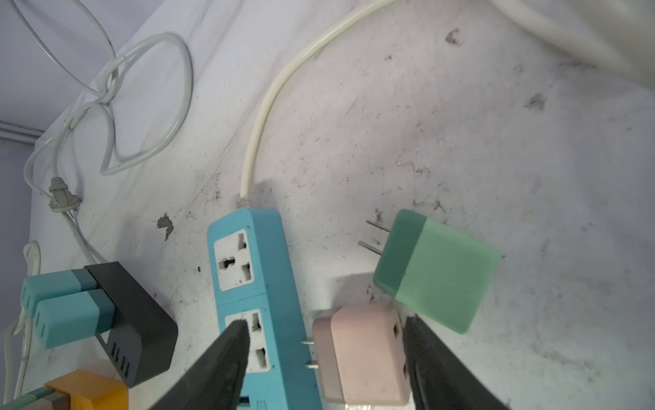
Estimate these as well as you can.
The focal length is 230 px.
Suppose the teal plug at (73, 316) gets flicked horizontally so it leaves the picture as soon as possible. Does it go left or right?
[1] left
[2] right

[1] left

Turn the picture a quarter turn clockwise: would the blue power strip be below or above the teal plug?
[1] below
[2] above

[1] below

